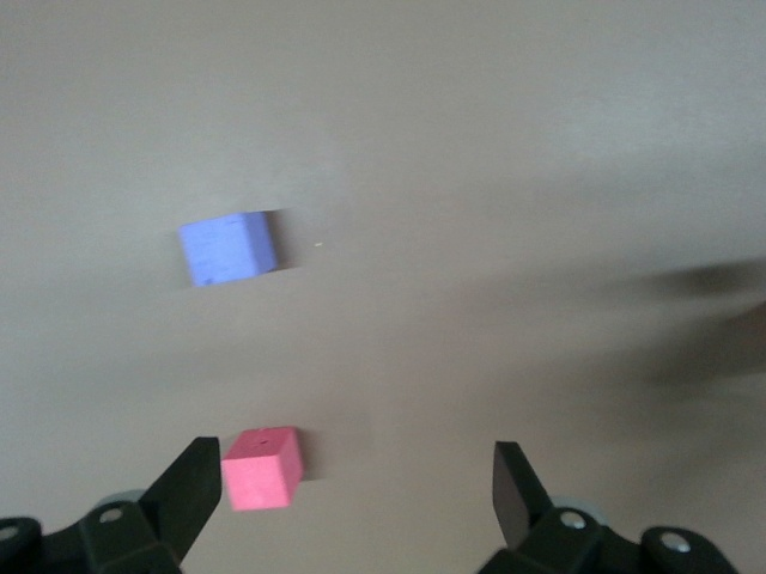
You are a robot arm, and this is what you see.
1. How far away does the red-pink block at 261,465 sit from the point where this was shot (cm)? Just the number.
46.4
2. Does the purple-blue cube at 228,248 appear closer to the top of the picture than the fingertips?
yes
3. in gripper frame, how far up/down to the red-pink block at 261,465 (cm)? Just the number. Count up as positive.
-13.8
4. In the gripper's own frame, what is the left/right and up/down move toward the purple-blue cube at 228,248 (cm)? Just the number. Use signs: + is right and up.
-13.5, 7.9
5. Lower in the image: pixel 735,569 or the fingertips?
pixel 735,569
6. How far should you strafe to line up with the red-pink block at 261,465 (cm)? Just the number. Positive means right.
-11.6
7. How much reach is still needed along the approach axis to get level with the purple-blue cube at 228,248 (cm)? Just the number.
26.5
